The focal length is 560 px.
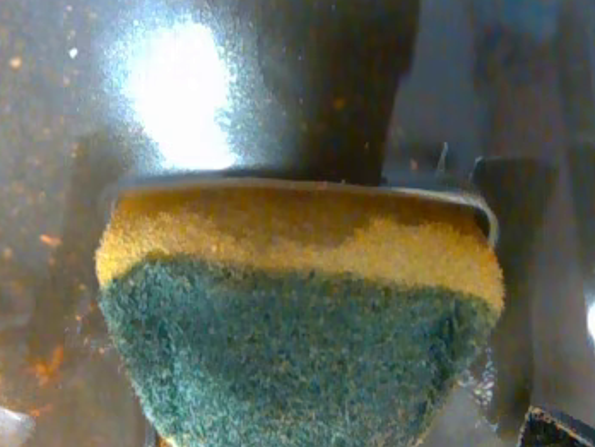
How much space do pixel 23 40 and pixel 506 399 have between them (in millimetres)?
104

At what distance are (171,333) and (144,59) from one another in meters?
0.042

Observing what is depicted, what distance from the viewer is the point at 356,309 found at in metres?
0.080

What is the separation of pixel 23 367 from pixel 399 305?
0.242 feet

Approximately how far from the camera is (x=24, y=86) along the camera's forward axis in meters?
0.085

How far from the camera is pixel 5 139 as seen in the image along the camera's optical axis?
8.7 centimetres

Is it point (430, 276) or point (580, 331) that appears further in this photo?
point (580, 331)

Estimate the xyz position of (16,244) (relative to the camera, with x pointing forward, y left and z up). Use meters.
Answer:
(0.094, 0.050, -0.004)

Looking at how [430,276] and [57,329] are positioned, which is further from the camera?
[57,329]

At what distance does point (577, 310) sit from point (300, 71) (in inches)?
2.47

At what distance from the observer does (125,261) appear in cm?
7.9

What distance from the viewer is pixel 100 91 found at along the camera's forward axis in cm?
8.5

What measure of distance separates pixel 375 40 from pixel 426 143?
0.70 inches

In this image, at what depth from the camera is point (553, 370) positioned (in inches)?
4.08

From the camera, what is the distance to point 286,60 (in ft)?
0.275

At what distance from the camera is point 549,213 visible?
93 millimetres

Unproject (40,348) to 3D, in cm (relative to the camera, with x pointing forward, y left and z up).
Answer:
(10.3, 5.0, -2.4)

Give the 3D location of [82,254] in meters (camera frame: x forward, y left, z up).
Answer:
(0.095, 0.038, -0.005)

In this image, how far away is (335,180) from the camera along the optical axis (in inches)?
3.56

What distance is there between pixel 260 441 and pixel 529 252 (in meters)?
0.053
